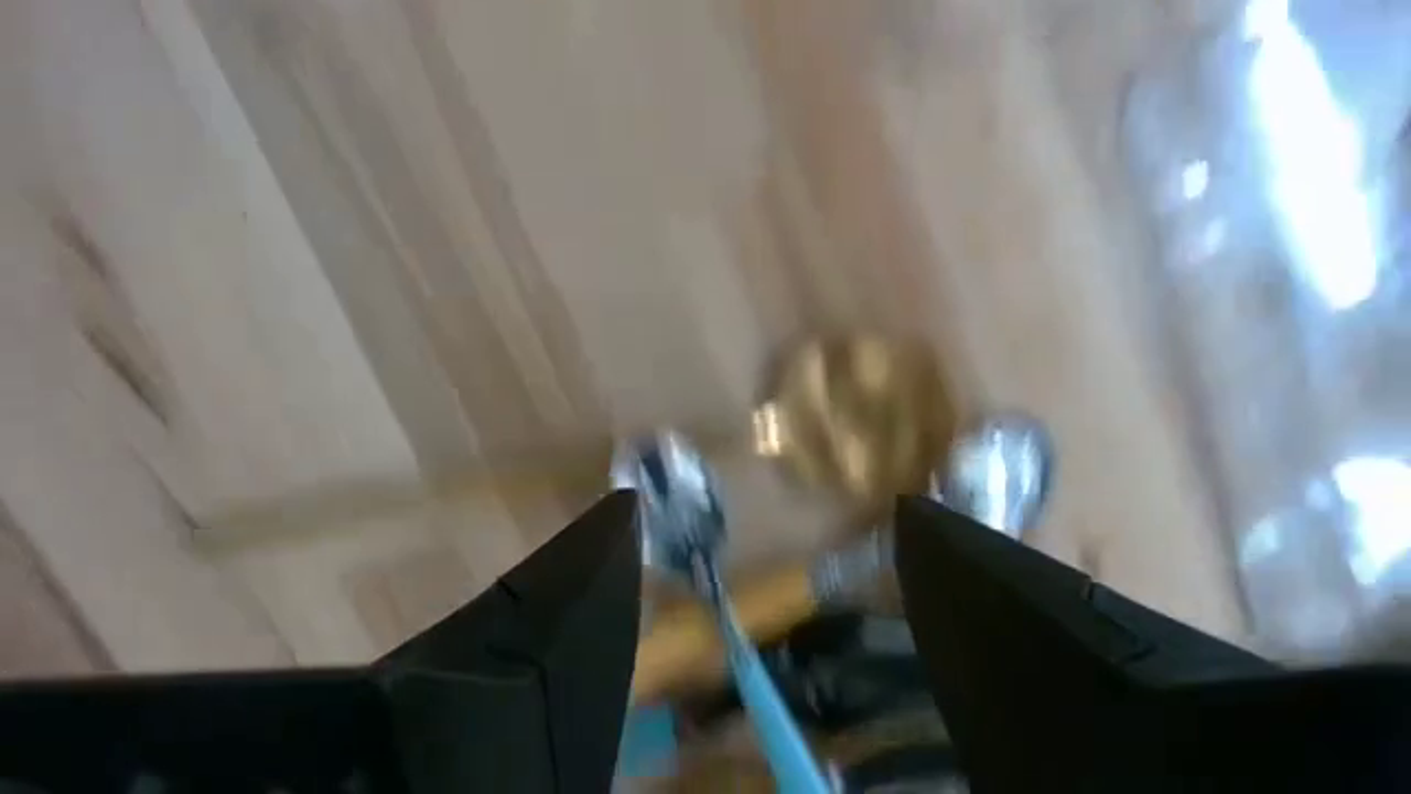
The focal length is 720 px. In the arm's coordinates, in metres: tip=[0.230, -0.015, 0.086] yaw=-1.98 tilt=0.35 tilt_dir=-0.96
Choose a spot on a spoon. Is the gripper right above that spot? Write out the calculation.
Spoon: at (658, 466)
Spot straight below the gripper: (691, 435)
Gap right in the image ≈ -0.010 m
Gap up in the image ≈ -0.009 m
Image right, in the arm's axes = (cos(yaw), sin(yaw)) = (cos(-1.98), sin(-1.98)) = (-0.398, -0.917)
Image up, in the arm's axes = (-sin(yaw), cos(yaw)) = (0.917, -0.398)
Move = gap right × image right + gap up × image up = -0.010 × (-0.398, -0.917) + (-0.009) × (0.917, -0.398) = (-0.004, 0.013) m
Goal = tip + move = (0.230, -0.015) + (-0.004, 0.013) = (0.226, -0.002) m
Length of the move = √((-0.004)² + 0.013²) = 0.014 m
Lined up (within 0.02 m)? 0.014 < 0.02, so yes
